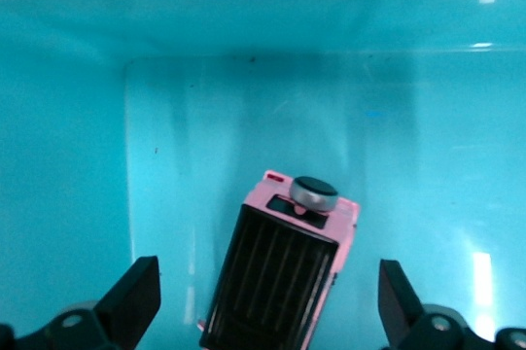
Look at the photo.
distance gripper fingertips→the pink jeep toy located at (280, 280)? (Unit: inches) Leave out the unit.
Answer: 0.3
